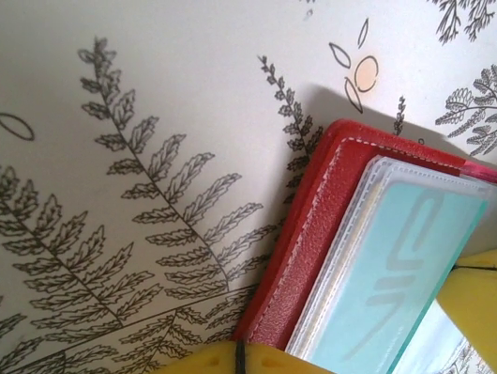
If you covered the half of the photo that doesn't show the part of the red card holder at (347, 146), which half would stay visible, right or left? Right.
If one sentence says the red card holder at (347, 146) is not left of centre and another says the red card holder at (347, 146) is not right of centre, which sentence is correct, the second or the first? The first.
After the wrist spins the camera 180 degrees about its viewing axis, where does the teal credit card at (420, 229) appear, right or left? Left.
